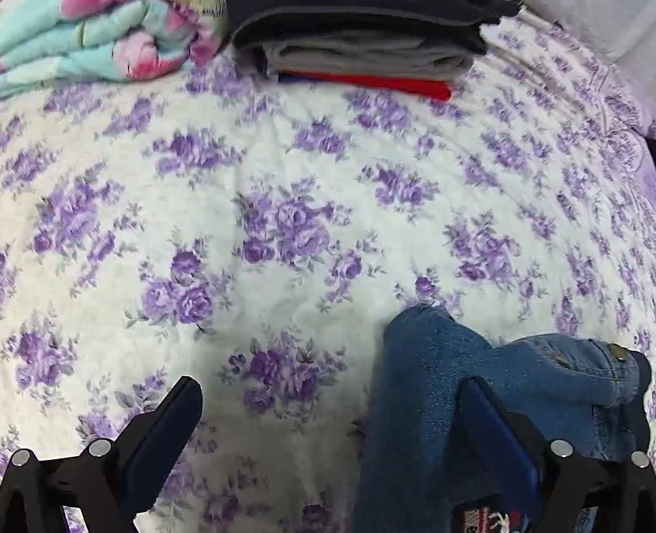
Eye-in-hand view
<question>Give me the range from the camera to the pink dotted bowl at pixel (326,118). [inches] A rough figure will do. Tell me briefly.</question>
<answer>This photo doesn't show any pink dotted bowl.</answer>
<question>Tell me if pixel (324,69) is nearer to the camera than 4.9 inches.</question>
<answer>No</answer>
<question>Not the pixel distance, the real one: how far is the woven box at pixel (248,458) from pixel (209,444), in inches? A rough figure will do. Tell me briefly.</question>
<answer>I can't spot any woven box.</answer>
<question>Depth to pixel (117,77), please. [inches] A rough figure will do. Tell me briefly.</question>
<answer>Roughly 8 inches.</answer>
